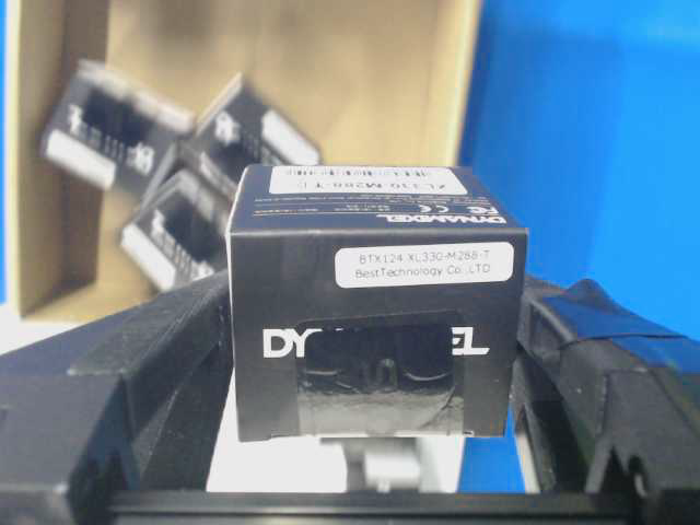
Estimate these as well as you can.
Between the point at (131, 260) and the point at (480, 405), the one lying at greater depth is the point at (131, 260).
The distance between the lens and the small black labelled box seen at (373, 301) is 13.3 centimetres.
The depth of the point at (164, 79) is 40.6 centimetres.
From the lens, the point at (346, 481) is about 44.0 centimetres away.
